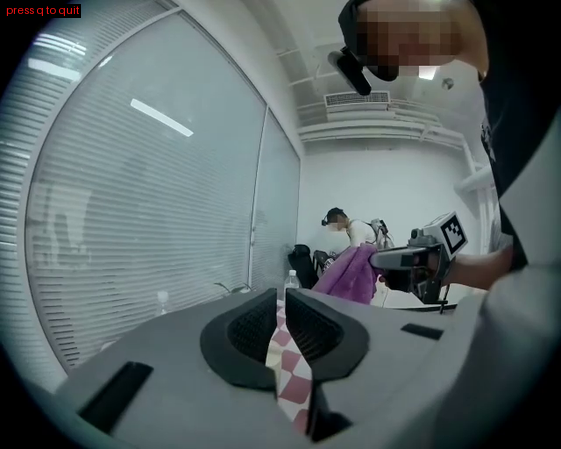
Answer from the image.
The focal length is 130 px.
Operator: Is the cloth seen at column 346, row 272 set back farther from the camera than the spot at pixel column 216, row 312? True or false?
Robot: true
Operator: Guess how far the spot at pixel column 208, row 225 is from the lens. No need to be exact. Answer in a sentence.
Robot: The picture puts the spot at pixel column 208, row 225 at a depth of 64 centimeters.
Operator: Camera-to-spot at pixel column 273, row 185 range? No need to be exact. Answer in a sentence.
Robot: Along the camera's viewing axis, the spot at pixel column 273, row 185 is 127 centimeters out.
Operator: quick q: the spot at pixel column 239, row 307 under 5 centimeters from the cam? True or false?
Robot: false
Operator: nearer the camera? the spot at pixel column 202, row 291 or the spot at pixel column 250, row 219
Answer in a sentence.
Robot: Of the spot at pixel column 202, row 291 and the spot at pixel column 250, row 219, the one in front from the camera's view is the spot at pixel column 202, row 291.
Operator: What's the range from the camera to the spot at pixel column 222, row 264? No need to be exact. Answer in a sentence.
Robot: The spot at pixel column 222, row 264 is at a depth of 72 centimeters.
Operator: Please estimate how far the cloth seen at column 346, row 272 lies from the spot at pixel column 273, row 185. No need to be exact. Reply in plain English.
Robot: Straight-line distance, the cloth seen at column 346, row 272 to the spot at pixel column 273, row 185: 119 centimeters.
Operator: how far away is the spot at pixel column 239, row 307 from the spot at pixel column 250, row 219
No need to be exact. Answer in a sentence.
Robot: From the spot at pixel column 250, row 219 to the spot at pixel column 239, row 307 it is 91 centimeters.
